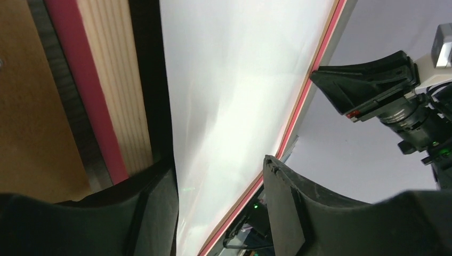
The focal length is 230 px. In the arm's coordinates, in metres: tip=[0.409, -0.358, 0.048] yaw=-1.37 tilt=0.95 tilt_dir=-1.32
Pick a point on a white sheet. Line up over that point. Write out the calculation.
White sheet: at (240, 44)
Spot straight below the gripper: (192, 139)
Gap right in the image ~ 0.060 m
Gap up in the image ~ 0.044 m
Image right, in the arm's axes = (cos(yaw), sin(yaw)) = (cos(-1.37), sin(-1.37)) = (0.199, -0.980)
Image up, in the arm's axes = (-sin(yaw), cos(yaw)) = (0.980, 0.199)
Move = gap right * image right + gap up * image up = 0.060 * (0.199, -0.980) + 0.044 * (0.980, 0.199) = (0.055, -0.050) m
New position = tip + move = (0.409, -0.358) + (0.055, -0.050) = (0.464, -0.408) m
Distance to move = sqrt(0.055**2 + (-0.050)**2) = 0.074 m
Lined up before moving (within 0.02 m)? 0.074 >= 0.02, so no
